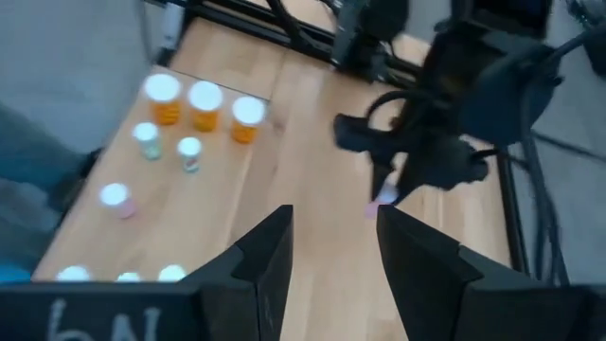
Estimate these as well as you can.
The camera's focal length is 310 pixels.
1. If I rotate the picture 270 degrees clockwise, is the gripper above or below the white cap located at <163, 85>?
[A] below
[B] above
[B]
2. Because of the small bottle located at <146, 132>, which side of the frame is the safe lane, right or left?
[A] left
[B] right
[B]
3. If the camera image were mistakenly flipped horizontally, would the small bottle located at <146, 132> appear to the left or right of the gripper?
[A] left
[B] right
[B]
